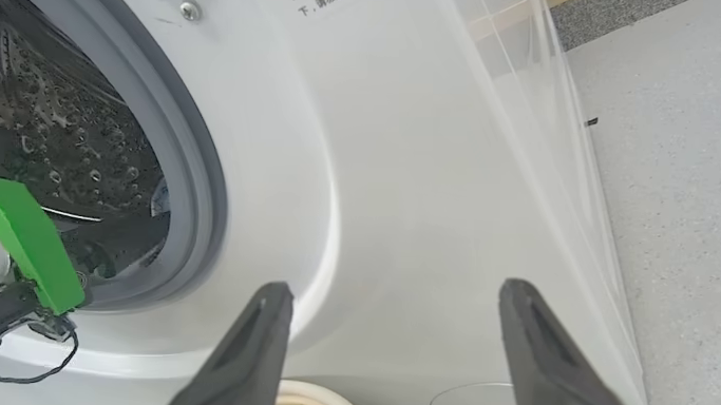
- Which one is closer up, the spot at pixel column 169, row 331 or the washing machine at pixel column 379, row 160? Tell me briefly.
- Looks like the washing machine at pixel column 379, row 160.
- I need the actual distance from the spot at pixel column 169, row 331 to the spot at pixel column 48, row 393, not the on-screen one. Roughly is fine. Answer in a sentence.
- The distance is about 22 cm.
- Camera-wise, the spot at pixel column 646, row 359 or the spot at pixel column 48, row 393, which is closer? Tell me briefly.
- Closer: the spot at pixel column 646, row 359
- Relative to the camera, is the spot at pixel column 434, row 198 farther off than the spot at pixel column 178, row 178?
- no
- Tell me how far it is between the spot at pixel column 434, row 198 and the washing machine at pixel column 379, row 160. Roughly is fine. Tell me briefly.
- 3 cm or so.
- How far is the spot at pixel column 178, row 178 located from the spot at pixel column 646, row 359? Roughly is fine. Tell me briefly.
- Approximately 44 cm.
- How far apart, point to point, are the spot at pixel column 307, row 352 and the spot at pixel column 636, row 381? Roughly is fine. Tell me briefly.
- Around 25 cm.
